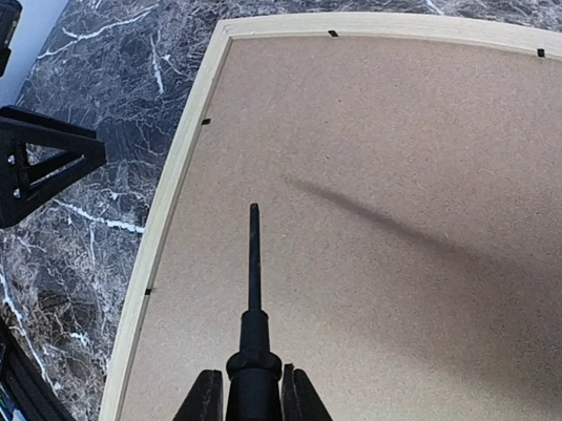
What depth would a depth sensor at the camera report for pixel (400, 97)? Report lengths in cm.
approximately 20.7 centimetres
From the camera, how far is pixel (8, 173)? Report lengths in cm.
approximately 16.8 centimetres
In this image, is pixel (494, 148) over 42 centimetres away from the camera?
no
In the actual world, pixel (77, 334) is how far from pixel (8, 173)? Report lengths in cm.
approximately 18.1 centimetres
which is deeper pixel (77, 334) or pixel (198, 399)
pixel (77, 334)
